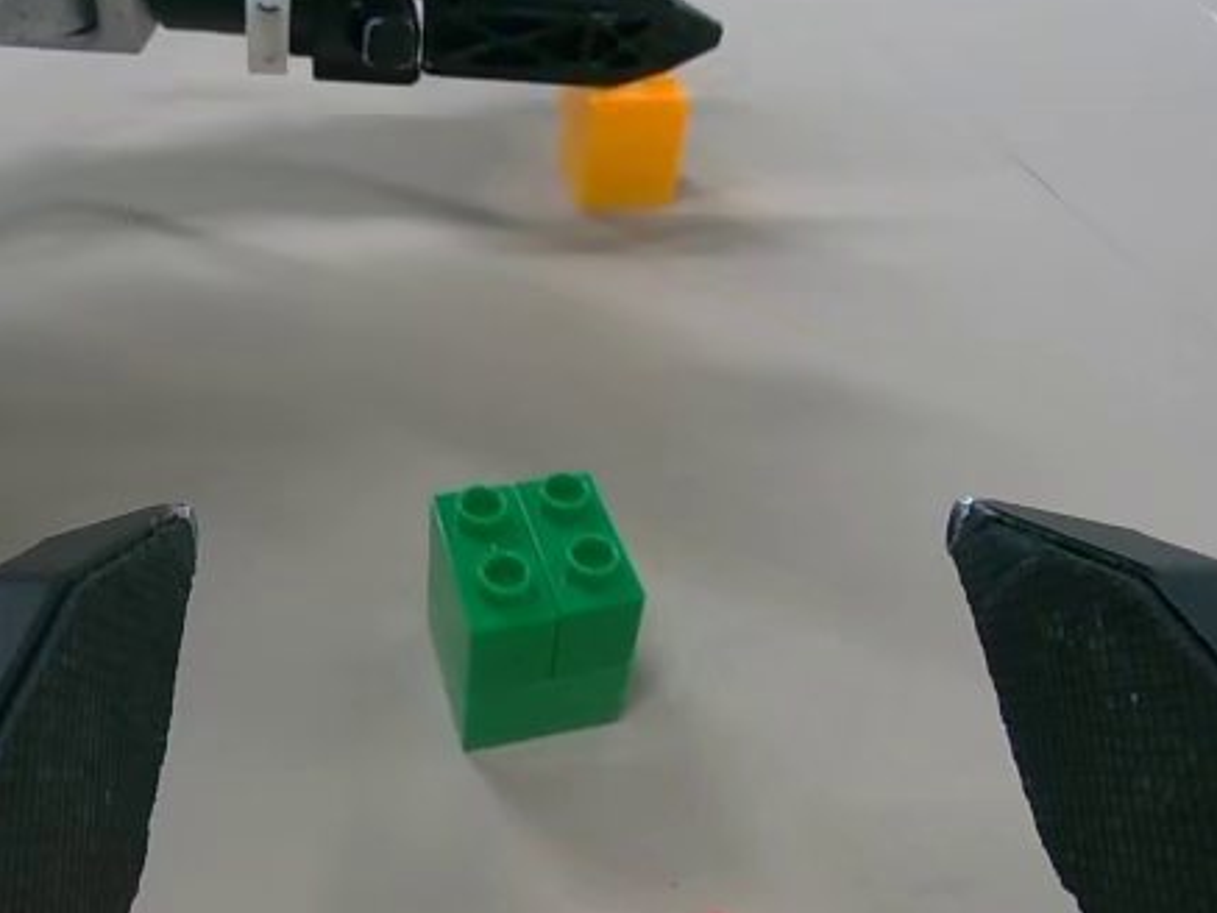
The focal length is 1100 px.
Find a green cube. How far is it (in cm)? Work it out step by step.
Pixel: (591, 577)
Edges: (567, 474), (605, 668)
Apparent size = √((605 - 567)² + (668 - 474)²) = 198 px
True size ≈ 3.4 cm
Depth = focal length × true size / apparent size = 1100 × 3.4 / 198 = 18.9 cm
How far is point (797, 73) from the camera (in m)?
0.400
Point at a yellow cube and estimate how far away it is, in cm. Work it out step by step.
Pixel: (625, 135)
Edges: (563, 143), (683, 143)
Apparent size = 683 - 563 = 120 px
True size ≈ 3.5 cm
Depth = focal length × true size / apparent size = 1100 × 3.5 / 120 = 32.1 cm
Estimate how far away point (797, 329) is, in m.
0.287
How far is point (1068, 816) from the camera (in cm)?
8.3
